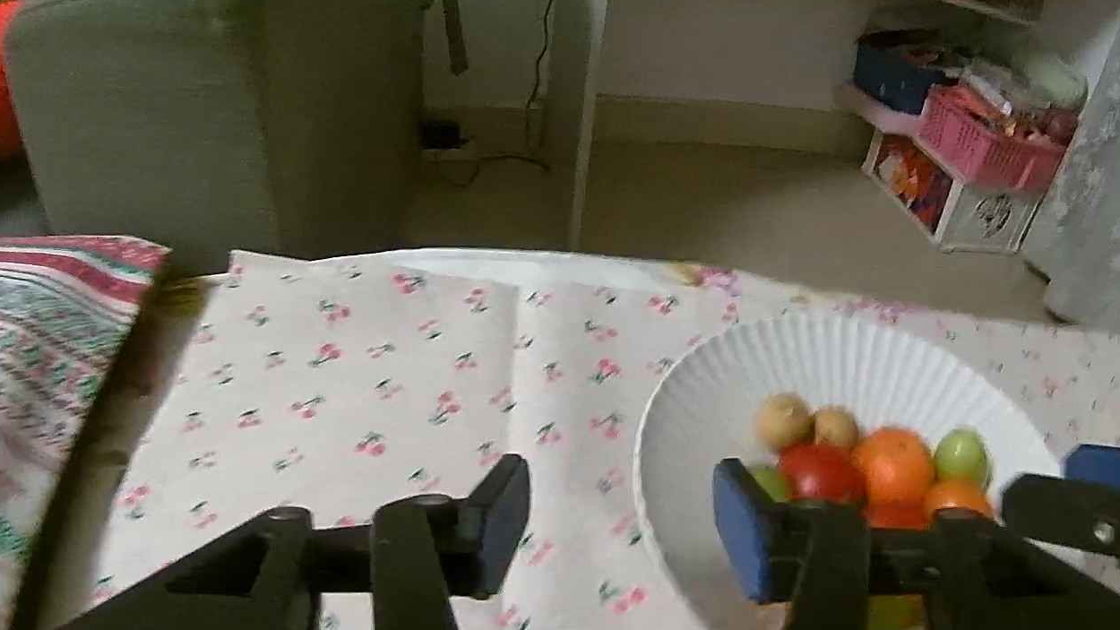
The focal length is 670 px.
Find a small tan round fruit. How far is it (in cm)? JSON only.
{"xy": [783, 424], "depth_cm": 28.3}
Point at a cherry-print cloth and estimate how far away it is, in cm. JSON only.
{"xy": [330, 387], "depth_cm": 31.3}
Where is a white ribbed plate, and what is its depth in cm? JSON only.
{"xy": [888, 375], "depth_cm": 32.5}
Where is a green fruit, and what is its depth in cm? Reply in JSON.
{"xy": [962, 456], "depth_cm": 26.6}
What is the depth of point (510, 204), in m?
1.076
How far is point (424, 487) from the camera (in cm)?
28.0
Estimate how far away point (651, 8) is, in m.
1.150
